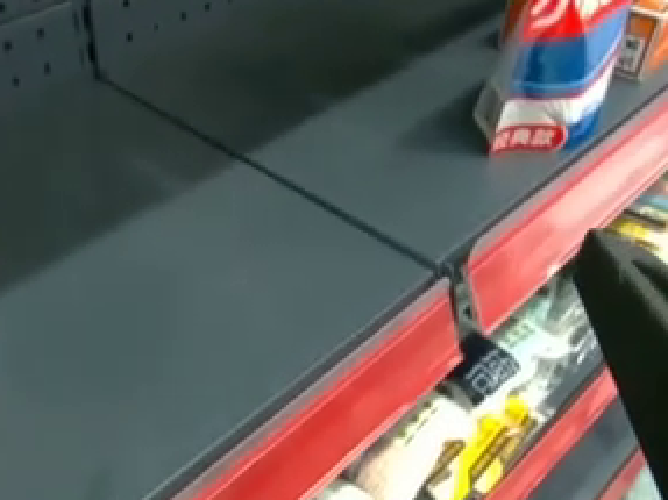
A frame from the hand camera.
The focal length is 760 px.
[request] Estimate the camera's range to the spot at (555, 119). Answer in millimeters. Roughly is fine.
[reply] 451 millimetres
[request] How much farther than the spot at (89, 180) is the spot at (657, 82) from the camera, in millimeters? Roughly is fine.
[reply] 115 millimetres
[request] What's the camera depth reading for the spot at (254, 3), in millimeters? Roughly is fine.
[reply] 614 millimetres
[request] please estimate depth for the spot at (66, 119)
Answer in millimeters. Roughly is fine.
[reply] 471 millimetres
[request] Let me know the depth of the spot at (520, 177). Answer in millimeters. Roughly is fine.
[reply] 443 millimetres
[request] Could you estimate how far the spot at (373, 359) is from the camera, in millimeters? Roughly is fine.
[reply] 347 millimetres
